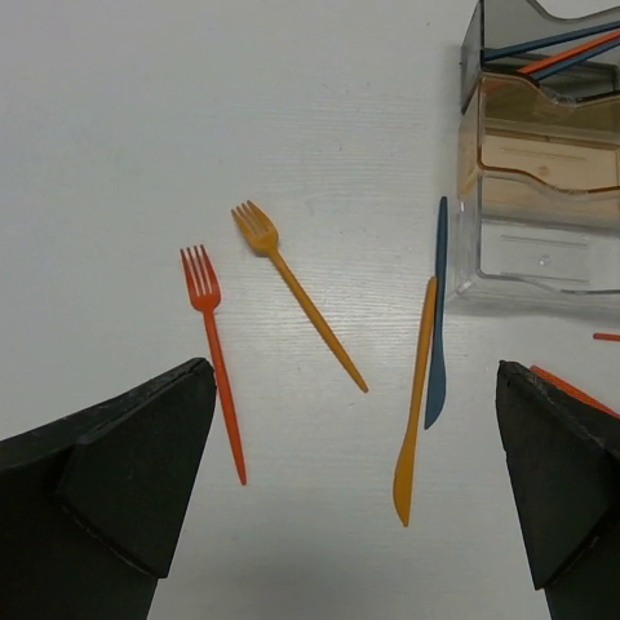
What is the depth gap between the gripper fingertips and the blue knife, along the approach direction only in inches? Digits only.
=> 4.9
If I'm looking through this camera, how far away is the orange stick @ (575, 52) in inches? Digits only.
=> 16.5
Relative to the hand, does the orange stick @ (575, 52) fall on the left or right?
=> right
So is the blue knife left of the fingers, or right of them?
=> right
